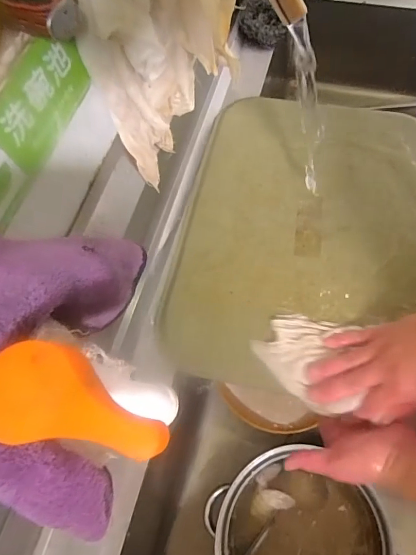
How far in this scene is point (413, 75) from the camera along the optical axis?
0.84 meters

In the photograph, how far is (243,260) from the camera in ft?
1.72

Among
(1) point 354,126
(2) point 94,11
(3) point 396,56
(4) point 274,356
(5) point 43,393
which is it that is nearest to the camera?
(5) point 43,393

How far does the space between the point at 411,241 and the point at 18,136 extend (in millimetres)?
469

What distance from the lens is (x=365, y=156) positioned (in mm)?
554

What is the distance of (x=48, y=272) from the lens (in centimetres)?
18.7

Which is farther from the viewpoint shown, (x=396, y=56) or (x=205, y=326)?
(x=396, y=56)

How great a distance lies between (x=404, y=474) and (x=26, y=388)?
0.36m

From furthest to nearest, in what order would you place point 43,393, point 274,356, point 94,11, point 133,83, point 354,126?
point 354,126 > point 274,356 > point 133,83 > point 94,11 > point 43,393

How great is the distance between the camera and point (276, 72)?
915 mm

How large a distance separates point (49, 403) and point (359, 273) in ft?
1.45

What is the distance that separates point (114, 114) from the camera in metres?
0.42

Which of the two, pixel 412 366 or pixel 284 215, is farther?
pixel 284 215

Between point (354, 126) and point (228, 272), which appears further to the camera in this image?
point (354, 126)

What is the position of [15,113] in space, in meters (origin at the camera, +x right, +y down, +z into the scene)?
(-0.148, -0.130, 0.318)

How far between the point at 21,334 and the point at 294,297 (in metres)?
0.39

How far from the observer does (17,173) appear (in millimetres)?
338

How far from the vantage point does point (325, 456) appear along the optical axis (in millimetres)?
427

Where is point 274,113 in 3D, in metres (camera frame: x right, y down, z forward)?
(0.109, -0.270, 0.617)

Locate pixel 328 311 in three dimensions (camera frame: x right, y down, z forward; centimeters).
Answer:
(15.2, 4.0, 48.7)

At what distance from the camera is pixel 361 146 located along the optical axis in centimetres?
56.0

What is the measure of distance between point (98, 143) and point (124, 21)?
6.12 inches

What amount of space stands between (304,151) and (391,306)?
0.26 metres
